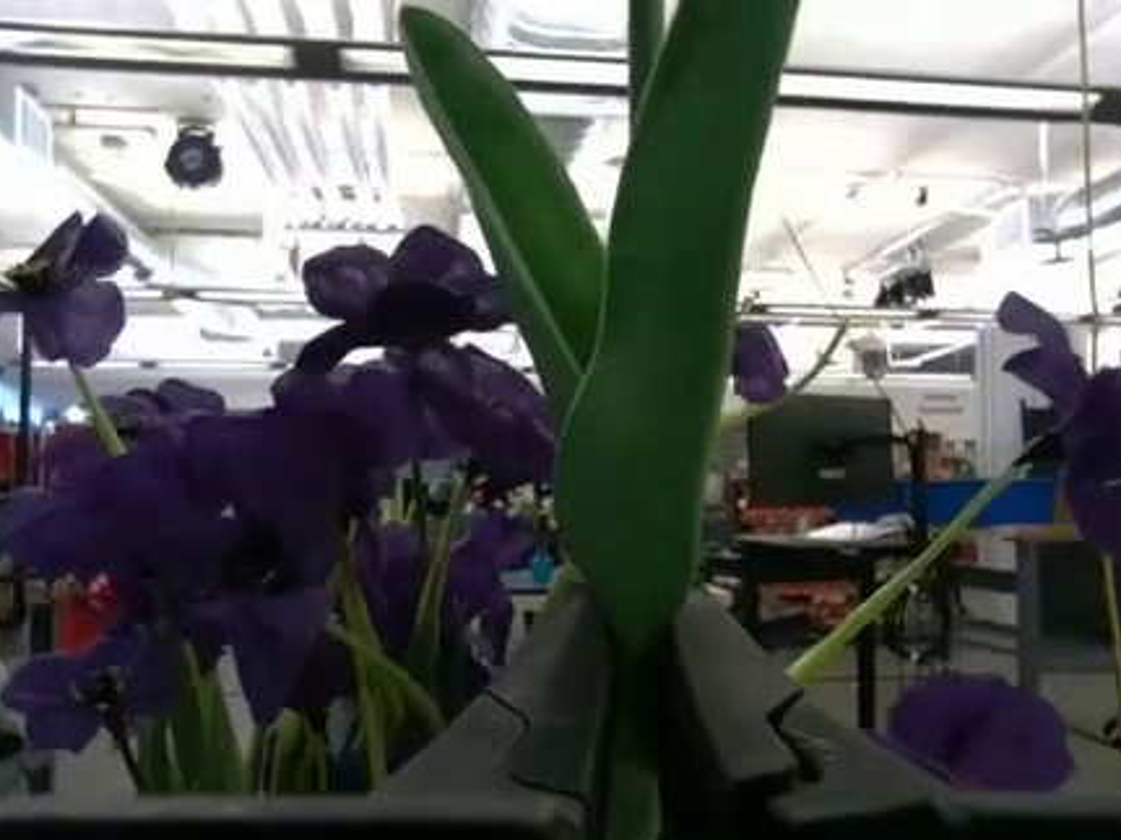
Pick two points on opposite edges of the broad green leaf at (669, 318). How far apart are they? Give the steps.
Real size ≈ 1.4 cm
Opposite edges: (603, 306), (729, 329)
Apparent size = sqrt((729 - 603)^2 + (329 - 306)^2) = 128 px
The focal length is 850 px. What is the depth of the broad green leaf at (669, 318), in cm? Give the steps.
Distance = focal length * real size / apparent size = 850 * 1.4 / 128 = 9.3 cm
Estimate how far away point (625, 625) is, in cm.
9.3
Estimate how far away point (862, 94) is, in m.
2.745
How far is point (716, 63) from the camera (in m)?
0.090
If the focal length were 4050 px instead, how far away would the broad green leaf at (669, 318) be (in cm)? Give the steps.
Distance = focal length * real size / apparent size = 4050 * 1.4 / 128 = 44.3 cm
